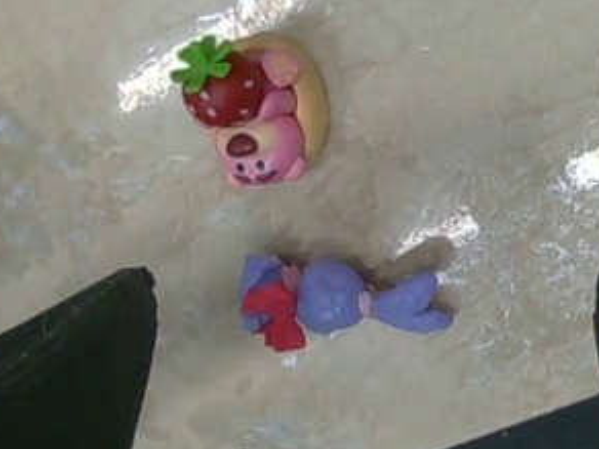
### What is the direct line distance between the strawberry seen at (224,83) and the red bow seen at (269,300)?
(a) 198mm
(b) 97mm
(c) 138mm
b

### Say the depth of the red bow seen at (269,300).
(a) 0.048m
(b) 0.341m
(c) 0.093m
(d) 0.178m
b

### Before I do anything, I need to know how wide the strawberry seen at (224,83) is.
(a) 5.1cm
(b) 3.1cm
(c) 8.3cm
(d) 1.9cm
b

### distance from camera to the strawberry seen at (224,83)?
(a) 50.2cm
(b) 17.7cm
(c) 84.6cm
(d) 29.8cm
d

